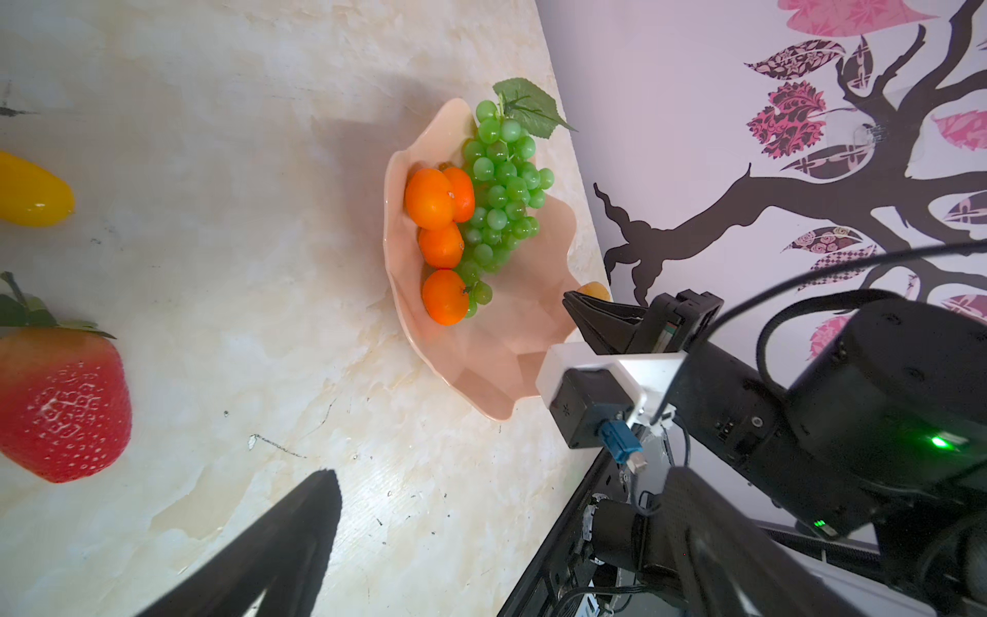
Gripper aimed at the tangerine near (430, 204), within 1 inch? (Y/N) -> N
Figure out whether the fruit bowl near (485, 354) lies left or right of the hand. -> left
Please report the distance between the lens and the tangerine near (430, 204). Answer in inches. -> ~10 inches
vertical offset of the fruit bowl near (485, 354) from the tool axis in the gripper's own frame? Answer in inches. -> down 4 inches
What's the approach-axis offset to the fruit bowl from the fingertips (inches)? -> ~8 inches
